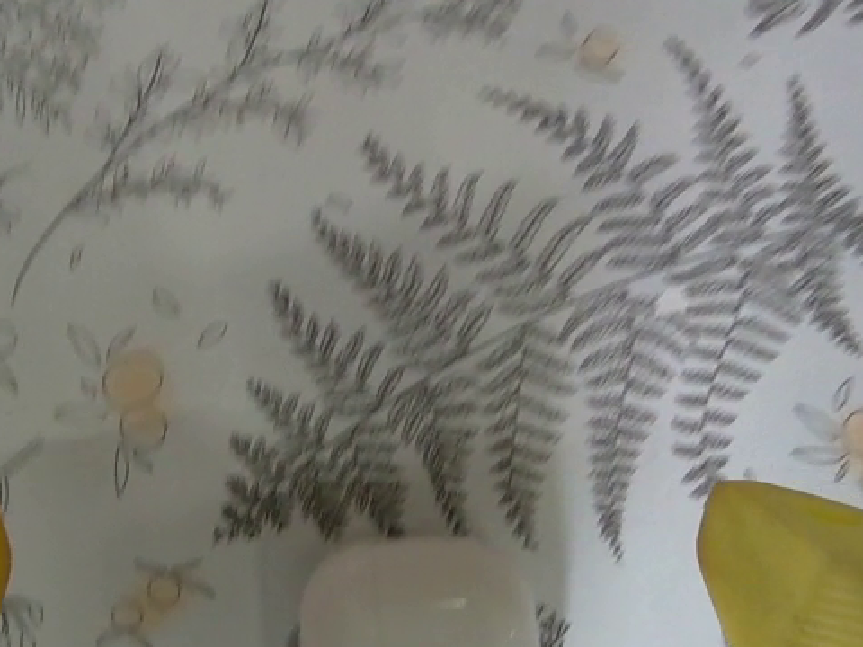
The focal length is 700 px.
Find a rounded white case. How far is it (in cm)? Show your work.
Location: (418, 620)
Opposite edges: (301, 617), (534, 617)
Size in pixels = 534 - 301 = 233 px
True size ≈ 4.6 cm
Depth = focal length × true size / size in pixels = 700 × 4.6 / 233 = 13.8 cm
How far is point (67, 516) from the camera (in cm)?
14.6
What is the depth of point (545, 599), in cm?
14.4
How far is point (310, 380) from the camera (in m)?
0.15
